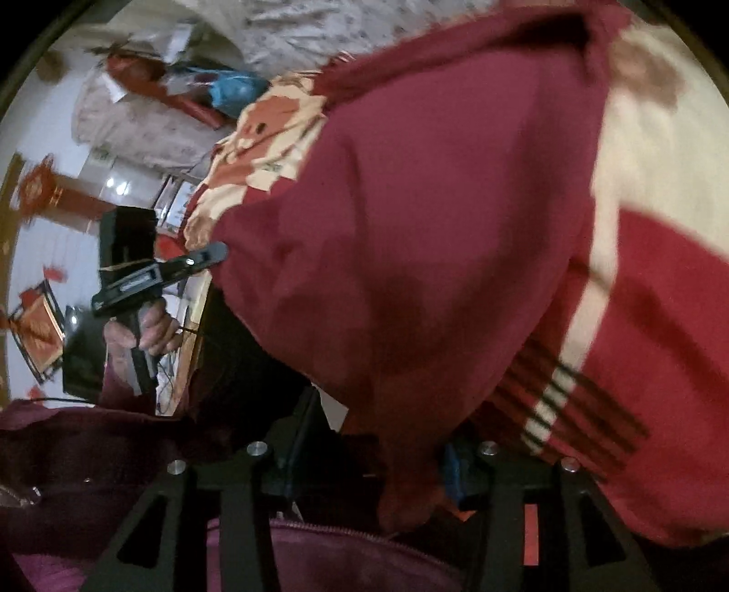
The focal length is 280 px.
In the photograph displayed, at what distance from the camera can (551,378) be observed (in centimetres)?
9.4

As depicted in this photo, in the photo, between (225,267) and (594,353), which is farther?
(225,267)

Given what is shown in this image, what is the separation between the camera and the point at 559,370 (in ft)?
0.298

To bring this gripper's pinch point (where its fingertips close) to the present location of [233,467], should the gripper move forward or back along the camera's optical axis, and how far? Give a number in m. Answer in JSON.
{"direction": "back", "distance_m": 0.055}

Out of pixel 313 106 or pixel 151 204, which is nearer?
pixel 313 106

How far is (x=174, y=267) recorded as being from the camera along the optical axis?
21.1cm

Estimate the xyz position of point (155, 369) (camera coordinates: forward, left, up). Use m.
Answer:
(0.260, 0.250, -0.056)

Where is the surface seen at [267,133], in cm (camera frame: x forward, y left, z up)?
(51.6, 23.2, 43.9)

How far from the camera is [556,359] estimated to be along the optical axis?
0.092 metres

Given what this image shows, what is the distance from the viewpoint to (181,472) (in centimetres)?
6.5

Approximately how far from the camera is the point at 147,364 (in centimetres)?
24.8

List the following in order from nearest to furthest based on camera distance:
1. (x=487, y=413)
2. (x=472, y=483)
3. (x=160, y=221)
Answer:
1. (x=472, y=483)
2. (x=487, y=413)
3. (x=160, y=221)

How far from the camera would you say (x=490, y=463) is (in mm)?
71

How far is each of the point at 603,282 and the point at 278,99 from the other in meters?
0.778

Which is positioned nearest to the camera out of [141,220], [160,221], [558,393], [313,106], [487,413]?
[558,393]

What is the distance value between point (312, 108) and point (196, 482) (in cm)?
68.7

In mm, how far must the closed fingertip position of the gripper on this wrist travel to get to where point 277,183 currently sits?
391

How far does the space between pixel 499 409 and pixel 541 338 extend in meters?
0.038

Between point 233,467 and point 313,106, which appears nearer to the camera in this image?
point 233,467

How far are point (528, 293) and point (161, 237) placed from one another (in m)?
1.763

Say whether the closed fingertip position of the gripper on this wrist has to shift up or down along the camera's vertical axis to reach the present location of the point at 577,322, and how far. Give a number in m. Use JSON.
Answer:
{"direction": "up", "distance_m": 0.036}

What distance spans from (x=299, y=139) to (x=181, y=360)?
702mm

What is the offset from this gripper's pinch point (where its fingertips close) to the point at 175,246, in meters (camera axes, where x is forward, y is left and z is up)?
(1.175, 1.107, 0.475)

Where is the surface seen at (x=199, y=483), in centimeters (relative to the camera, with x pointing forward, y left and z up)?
(6.6, 5.3, -5.1)

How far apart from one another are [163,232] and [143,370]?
1.449 meters

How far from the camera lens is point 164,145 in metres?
1.070

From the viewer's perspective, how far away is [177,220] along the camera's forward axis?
122.4 cm
